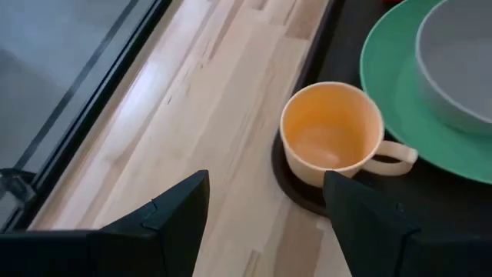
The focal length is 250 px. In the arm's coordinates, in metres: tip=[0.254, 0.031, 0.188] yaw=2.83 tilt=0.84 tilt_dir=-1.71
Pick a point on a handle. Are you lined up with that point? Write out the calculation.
Handle: pixel (392, 149)
Where the gripper would land, going straight down: (289, 234)
Error right in the image ≈ 0.095 m
Error up in the image ≈ 0.057 m
Image right, in the arm's axes = (cos(yaw), sin(yaw)) = (cos(2.83), sin(2.83)) = (-0.952, 0.307)
Image up, in the arm's axes = (-sin(yaw), cos(yaw)) = (-0.307, -0.952)
Move = error right · image right + error up · image up = 0.095 · (-0.952, 0.307) + 0.057 · (-0.307, -0.952) = (-0.108, -0.025) m
Target = tip + move = (0.254, 0.031) + (-0.108, -0.025) = (0.146, 0.006) m
Distance to move = √((-0.108)² + (-0.025)²) = 0.111 m
Lined up (within 0.02 m)? 0.111 ≥ 0.02, so no
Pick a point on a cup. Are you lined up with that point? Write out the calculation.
Cup: pixel (332, 123)
Where the gripper would land, going straight down: (289, 234)
Error right in the image ≈ 0.057 m
Error up in the image ≈ 0.112 m
Image right, in the arm's axes = (cos(yaw), sin(yaw)) = (cos(2.83), sin(2.83)) = (-0.952, 0.307)
Image up, in the arm's axes = (-sin(yaw), cos(yaw)) = (-0.307, -0.952)
Move = error right · image right + error up · image up = 0.057 · (-0.952, 0.307) + 0.112 · (-0.307, -0.952) = (-0.089, -0.089) m
Target = tip + move = (0.254, 0.031) + (-0.089, -0.089) = (0.165, -0.058) m
Distance to move = √((-0.089)² + (-0.089)²) = 0.126 m
Lined up (within 0.02 m)? 0.126 ≥ 0.02, so no
